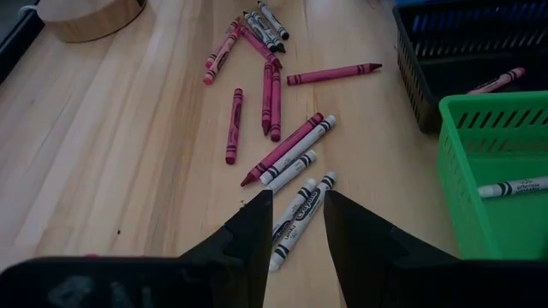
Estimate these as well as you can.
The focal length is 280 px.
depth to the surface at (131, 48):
35 centimetres.
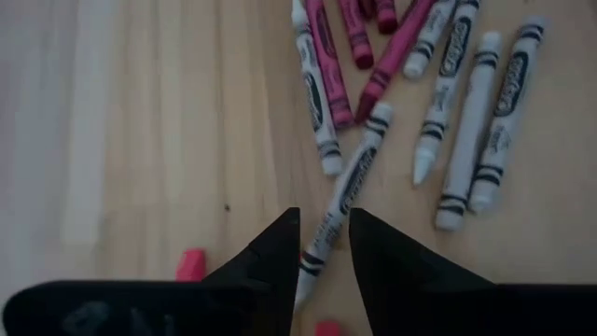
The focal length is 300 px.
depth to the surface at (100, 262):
14 centimetres.
